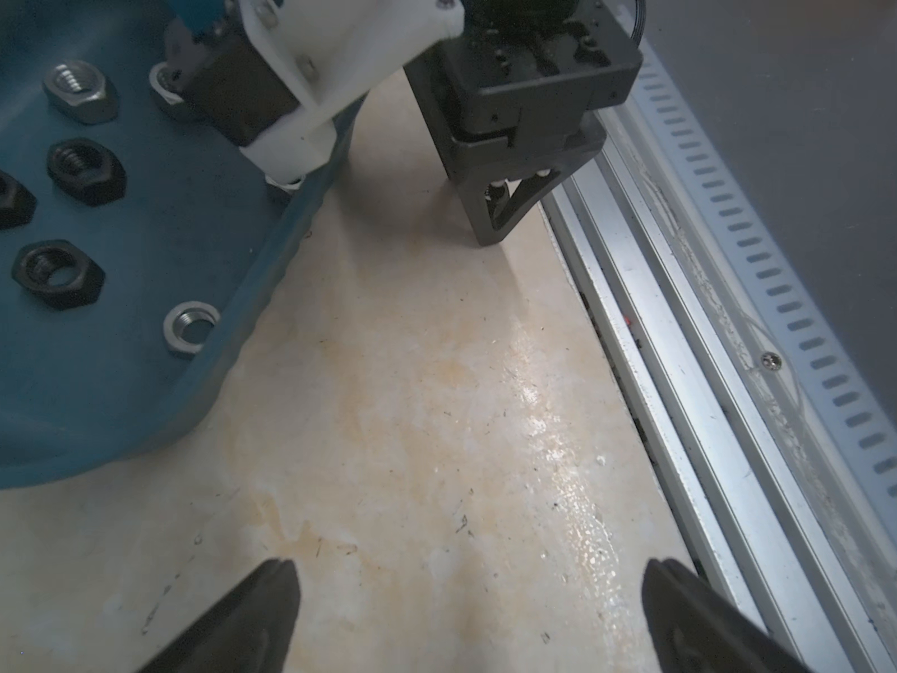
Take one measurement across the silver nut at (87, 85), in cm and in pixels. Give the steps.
Actual size ≈ 2.9 cm
Edges: (68, 115), (99, 69)
Size in pixels = √((99 − 68)² + (115 − 69)²) = 55 px
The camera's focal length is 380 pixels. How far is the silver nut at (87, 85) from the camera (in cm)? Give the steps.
Depth = focal length × actual size / size in pixels = 380 × 2.9 / 55 = 20.0 cm
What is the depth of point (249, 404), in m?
0.173
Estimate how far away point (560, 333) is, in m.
0.202
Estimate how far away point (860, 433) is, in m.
0.196
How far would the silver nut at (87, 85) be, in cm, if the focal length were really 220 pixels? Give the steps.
Depth = focal length × actual size / size in pixels = 220 × 2.9 / 55 = 11.6 cm
